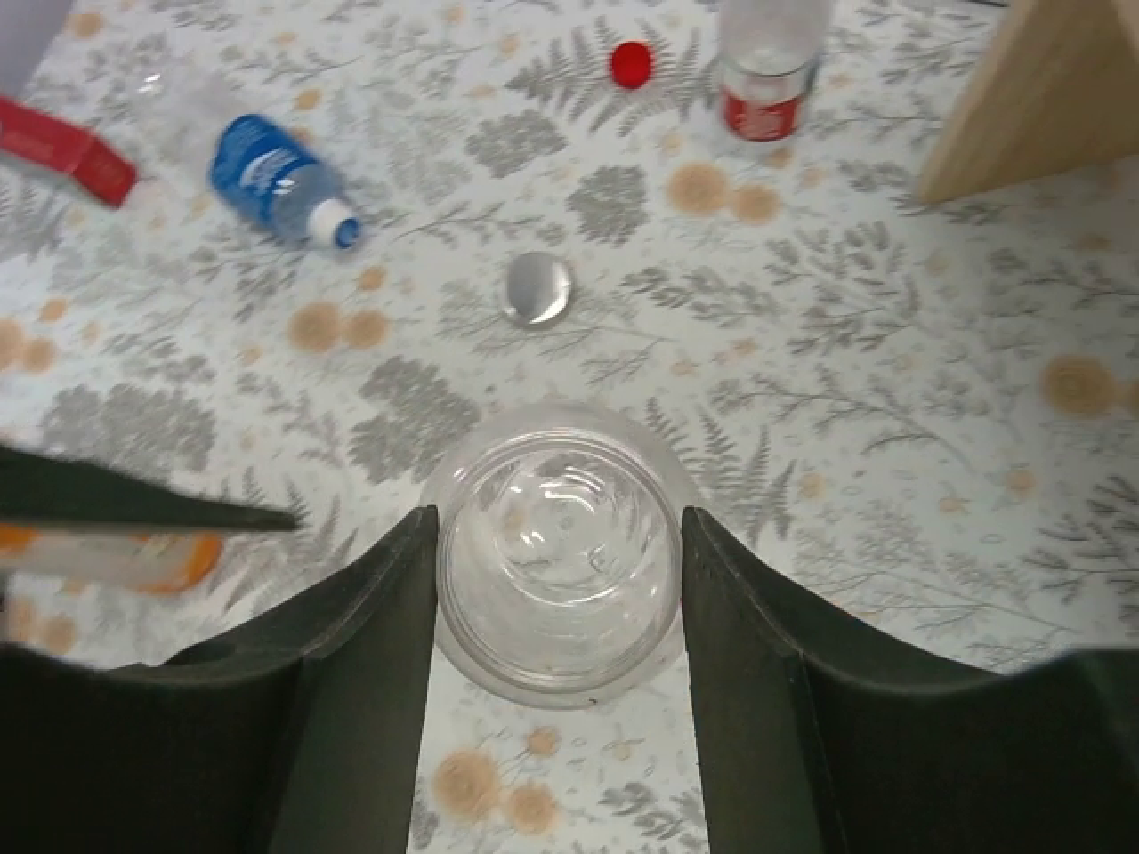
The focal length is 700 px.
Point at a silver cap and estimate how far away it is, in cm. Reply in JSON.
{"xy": [536, 289], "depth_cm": 47.5}
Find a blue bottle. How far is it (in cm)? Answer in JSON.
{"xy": [285, 178], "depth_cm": 47.0}
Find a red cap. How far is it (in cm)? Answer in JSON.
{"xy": [630, 64], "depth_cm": 49.5}
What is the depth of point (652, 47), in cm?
50.7
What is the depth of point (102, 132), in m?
0.59
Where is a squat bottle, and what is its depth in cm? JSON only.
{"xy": [557, 588], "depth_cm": 15.0}
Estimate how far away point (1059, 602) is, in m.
0.38
